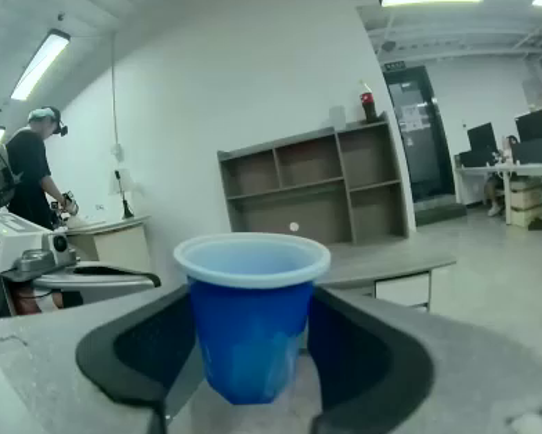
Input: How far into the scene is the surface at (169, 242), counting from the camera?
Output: 1409 mm
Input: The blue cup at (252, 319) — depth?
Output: 77 mm
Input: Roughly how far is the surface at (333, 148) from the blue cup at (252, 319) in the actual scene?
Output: 1092 mm
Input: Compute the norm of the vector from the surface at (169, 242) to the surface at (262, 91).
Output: 1197 mm
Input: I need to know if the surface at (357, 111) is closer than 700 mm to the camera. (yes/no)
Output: No
